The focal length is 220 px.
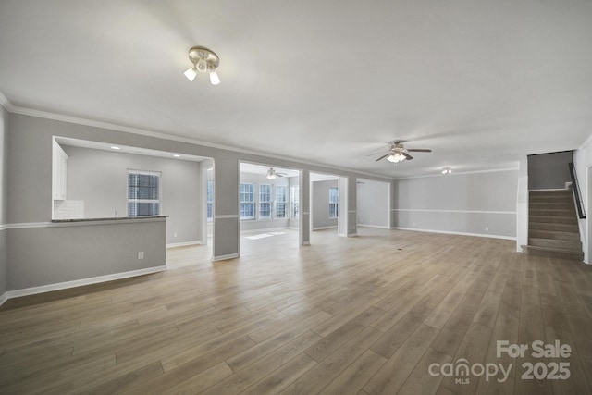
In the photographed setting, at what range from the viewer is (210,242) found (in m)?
6.96

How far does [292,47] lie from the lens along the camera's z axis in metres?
1.80

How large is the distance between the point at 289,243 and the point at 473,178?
782 centimetres

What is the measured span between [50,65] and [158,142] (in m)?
2.05

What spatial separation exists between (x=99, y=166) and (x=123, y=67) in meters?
4.42

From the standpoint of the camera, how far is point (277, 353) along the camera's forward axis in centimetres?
186

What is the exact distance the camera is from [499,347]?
1963 mm

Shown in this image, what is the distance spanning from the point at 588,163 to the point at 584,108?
251 centimetres

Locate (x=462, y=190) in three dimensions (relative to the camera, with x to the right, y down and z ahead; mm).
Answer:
(6844, -303, 8883)

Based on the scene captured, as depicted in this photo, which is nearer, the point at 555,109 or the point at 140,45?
the point at 140,45

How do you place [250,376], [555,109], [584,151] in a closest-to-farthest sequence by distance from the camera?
1. [250,376]
2. [555,109]
3. [584,151]

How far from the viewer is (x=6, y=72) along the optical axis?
219 centimetres

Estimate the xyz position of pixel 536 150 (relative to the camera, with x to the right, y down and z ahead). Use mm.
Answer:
(5829, -1141, 5242)

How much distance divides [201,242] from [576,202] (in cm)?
1015

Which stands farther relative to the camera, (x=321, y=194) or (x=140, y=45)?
(x=321, y=194)

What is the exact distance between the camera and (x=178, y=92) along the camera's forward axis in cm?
260

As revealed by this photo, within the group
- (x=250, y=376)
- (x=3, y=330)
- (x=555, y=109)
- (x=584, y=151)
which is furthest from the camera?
(x=584, y=151)

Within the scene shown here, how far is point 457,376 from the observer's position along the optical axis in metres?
1.64

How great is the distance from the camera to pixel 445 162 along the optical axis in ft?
22.5

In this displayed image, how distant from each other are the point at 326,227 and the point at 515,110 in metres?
8.84

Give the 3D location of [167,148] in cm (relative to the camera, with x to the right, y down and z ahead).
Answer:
(-249, -95, 421)

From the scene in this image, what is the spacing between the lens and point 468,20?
1518mm

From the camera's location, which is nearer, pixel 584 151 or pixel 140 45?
pixel 140 45
